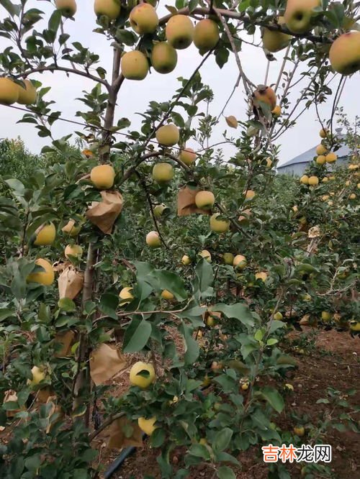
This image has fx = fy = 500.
Looking through the camera, the green leaf near (189, 344) is about 1.09 metres away.
The brown paper fruit bag near (106, 211) is at a depth of 1.35 metres.
Of pixel (204, 270) and pixel (42, 334), the lower depth value goes to pixel (204, 270).
Between pixel (170, 132) and the ripe apple near (276, 38), the greater distance from the camera belongs to pixel (170, 132).
Looking through the camera, the thin branch near (64, 70) is about 1.40 metres away.
Pixel (93, 187) appears at a camera distance of 1.43 metres.
The straight-line distance between the green leaf near (189, 344) and the brown paper fruit bag near (106, 211) is 0.46 metres.
